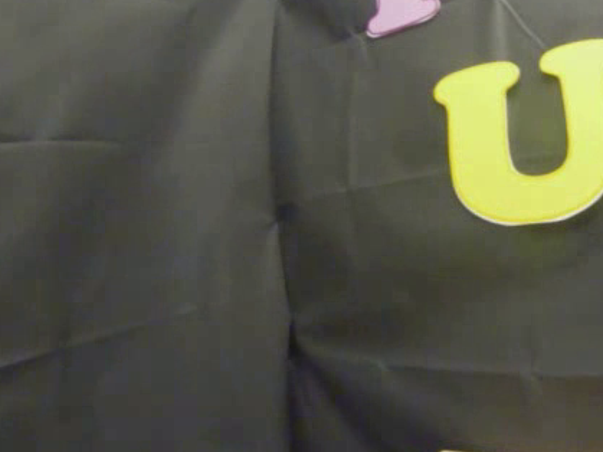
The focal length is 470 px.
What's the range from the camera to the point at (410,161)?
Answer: 37.9 inches
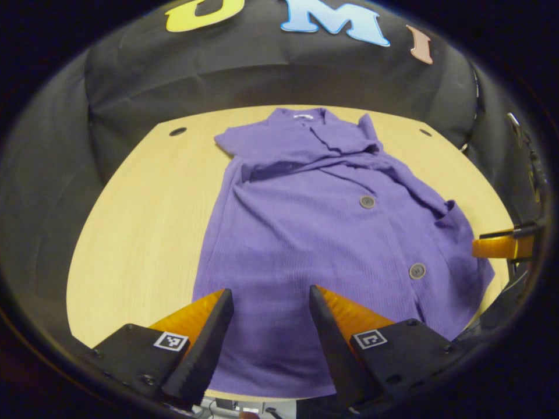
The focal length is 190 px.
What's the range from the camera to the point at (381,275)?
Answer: 7.7 inches
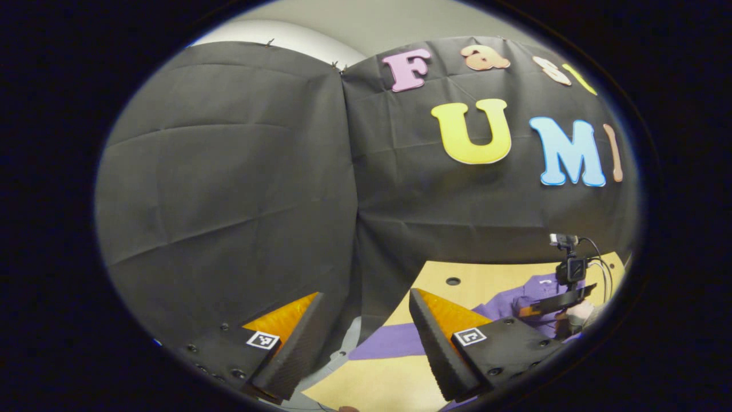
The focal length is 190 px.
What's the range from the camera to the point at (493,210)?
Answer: 26.3 inches
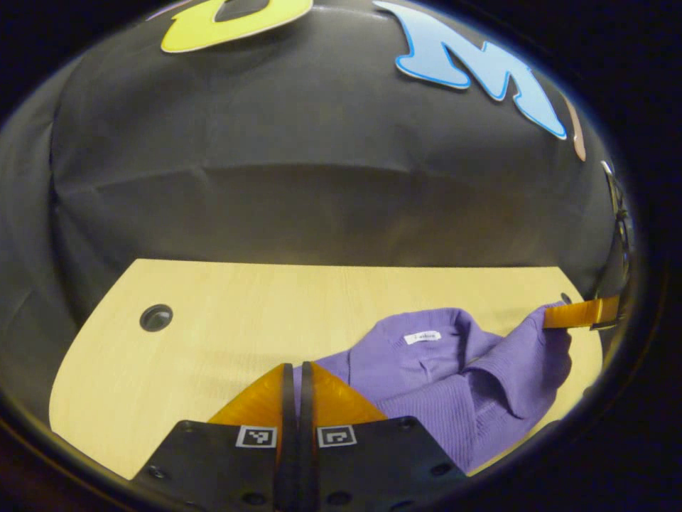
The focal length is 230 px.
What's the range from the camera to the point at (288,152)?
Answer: 11.4 inches
